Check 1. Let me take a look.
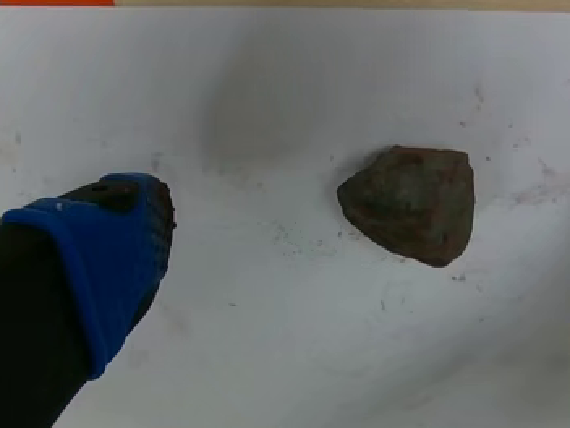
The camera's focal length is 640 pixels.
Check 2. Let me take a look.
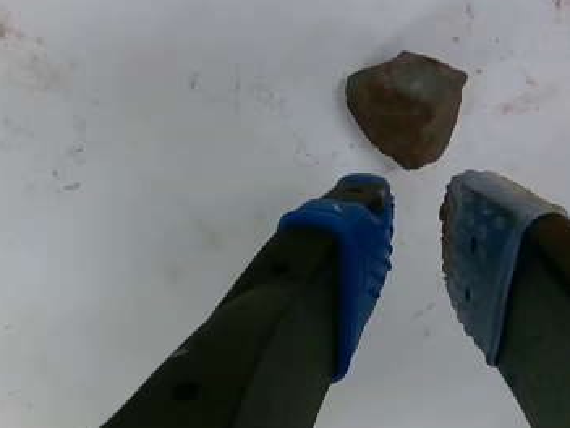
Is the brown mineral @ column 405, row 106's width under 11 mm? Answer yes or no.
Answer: no
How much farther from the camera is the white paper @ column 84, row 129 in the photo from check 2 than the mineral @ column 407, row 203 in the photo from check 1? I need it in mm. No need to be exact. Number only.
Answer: 35
